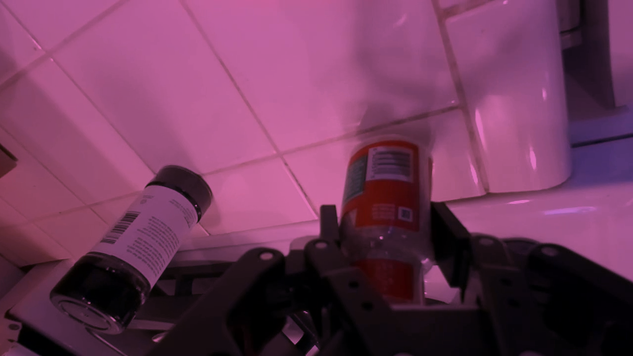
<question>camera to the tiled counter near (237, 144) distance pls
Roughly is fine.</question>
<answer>238 millimeters or so.</answer>
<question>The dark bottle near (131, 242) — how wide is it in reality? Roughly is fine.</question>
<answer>It's about 41 millimeters across.</answer>
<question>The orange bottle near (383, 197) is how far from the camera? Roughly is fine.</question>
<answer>The orange bottle near (383, 197) sits about 146 millimeters away.</answer>
